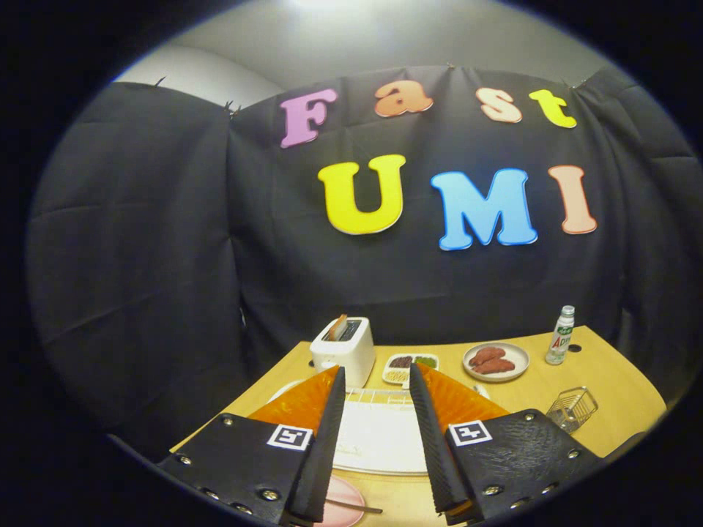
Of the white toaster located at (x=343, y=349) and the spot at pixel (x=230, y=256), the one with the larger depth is the spot at pixel (x=230, y=256).
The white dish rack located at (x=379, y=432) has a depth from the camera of 37.9 centimeters.
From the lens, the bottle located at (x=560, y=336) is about 42.6 centimeters away.
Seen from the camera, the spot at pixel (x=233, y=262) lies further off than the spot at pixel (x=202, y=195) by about 16.9 centimeters.
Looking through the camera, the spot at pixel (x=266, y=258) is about 96.7 centimeters away.
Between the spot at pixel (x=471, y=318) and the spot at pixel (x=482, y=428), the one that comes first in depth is the spot at pixel (x=482, y=428).
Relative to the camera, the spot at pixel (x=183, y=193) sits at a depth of 73.8 centimeters.
